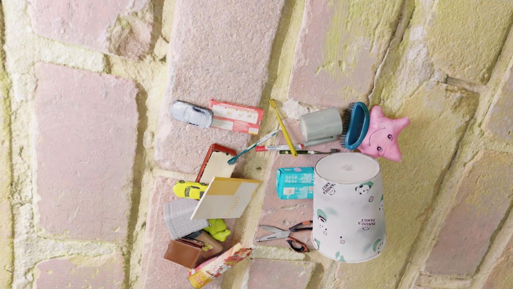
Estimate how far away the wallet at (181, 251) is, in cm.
114.2
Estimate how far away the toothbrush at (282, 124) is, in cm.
106.6
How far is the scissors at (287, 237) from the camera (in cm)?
122.8
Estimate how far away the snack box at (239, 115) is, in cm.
103.2
